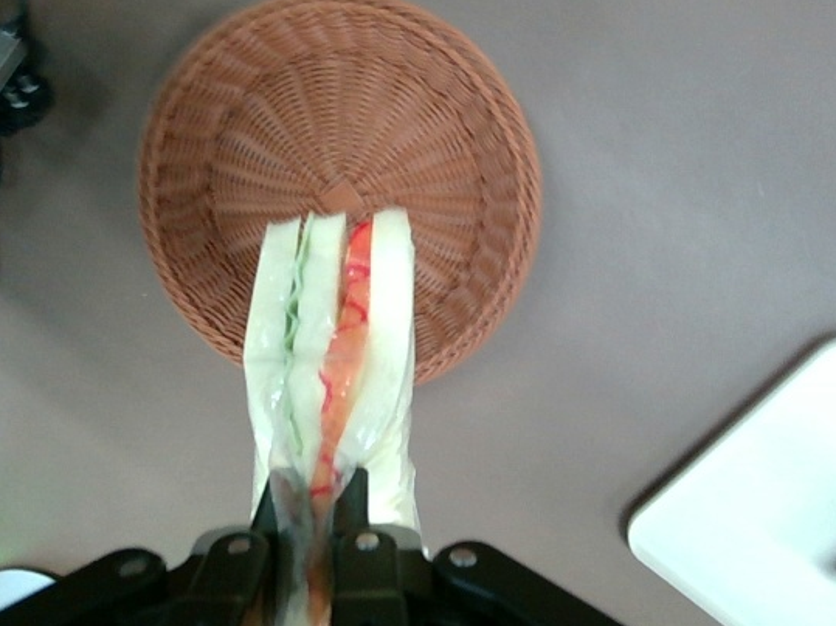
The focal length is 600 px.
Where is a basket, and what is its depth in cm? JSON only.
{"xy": [324, 101], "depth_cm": 45.1}
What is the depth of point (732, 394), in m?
0.495
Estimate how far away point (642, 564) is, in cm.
54.2
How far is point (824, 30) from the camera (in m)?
0.420
